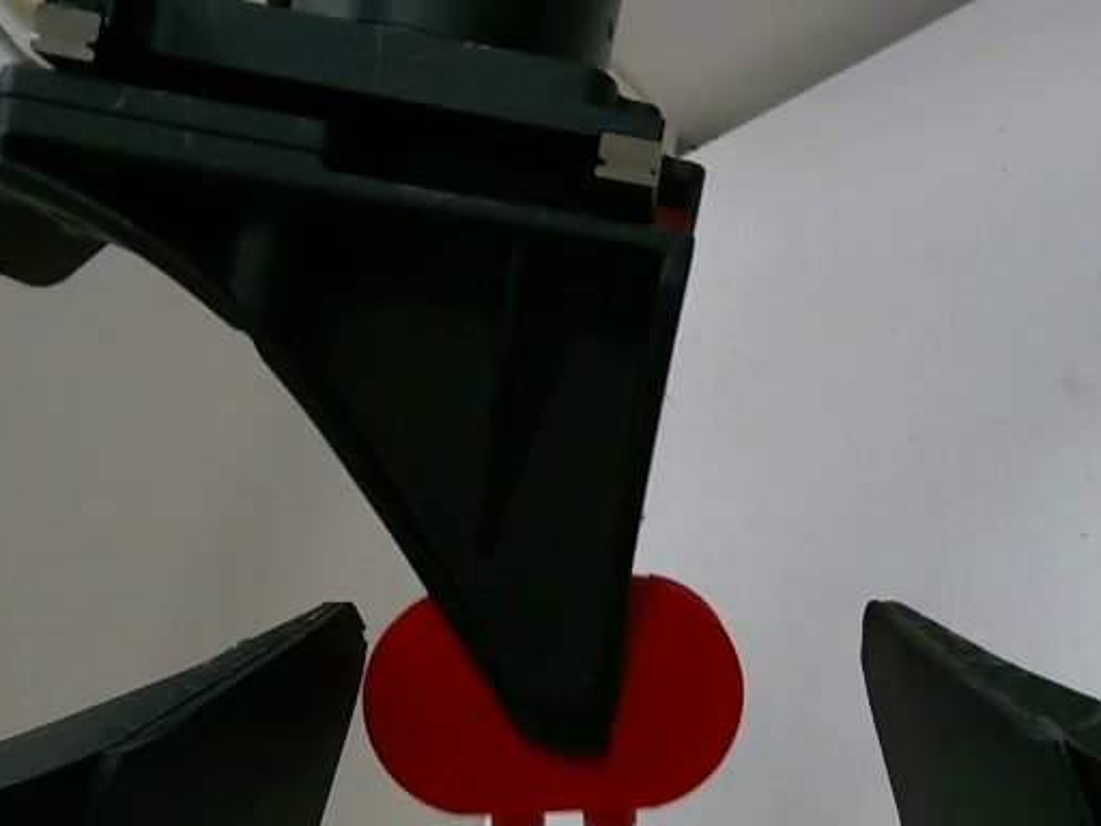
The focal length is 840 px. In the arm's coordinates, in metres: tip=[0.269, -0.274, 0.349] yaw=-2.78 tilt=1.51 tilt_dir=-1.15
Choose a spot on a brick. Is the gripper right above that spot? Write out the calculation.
Brick: pixel (687, 689)
Where the gripper would land: (605, 620)
Gap right in the picture ≈ 0.011 m
Gap up in the picture ≈ -0.014 m
Picture right, in the arm's axes = (cos(yaw), sin(yaw)) = (cos(-2.78), sin(-2.78)) = (-0.935, -0.354)
Picture up, in the arm's axes = (-sin(yaw), cos(yaw)) = (0.354, -0.935)
Move = gap right · picture right + gap up · picture up = 0.011 · (-0.935, -0.354) + (-0.014) · (0.354, -0.935) = (-0.015, 0.009) m
New position = tip + move = (0.269, -0.274) + (-0.015, 0.009) = (0.254, -0.265) m
Length of the move = √((-0.015)² + 0.009²) = 0.017 m
Lined up (within 0.02 m)? 0.017 < 0.02, so yes
